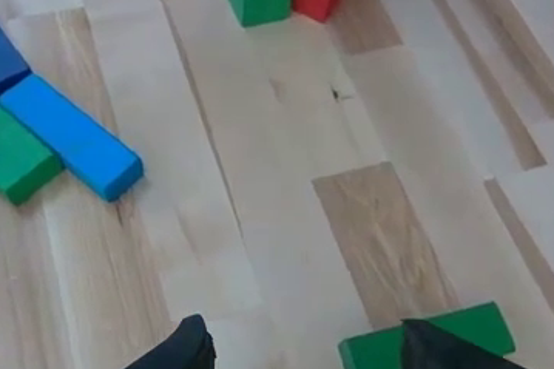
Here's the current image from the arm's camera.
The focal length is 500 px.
Tell me how long the blue bar block near [99, 159] is, end to end.
[A] 0.171 m
[B] 0.078 m
-> [B] 0.078 m
Can I get the width of the blue bar block near [99, 159]?
[A] 0.074 m
[B] 0.024 m
[C] 0.042 m
[D] 0.130 m
-> [B] 0.024 m
Can you tell how far the blue bar block near [99, 159] is from the camera?
[A] 0.236 m
[B] 0.124 m
-> [A] 0.236 m
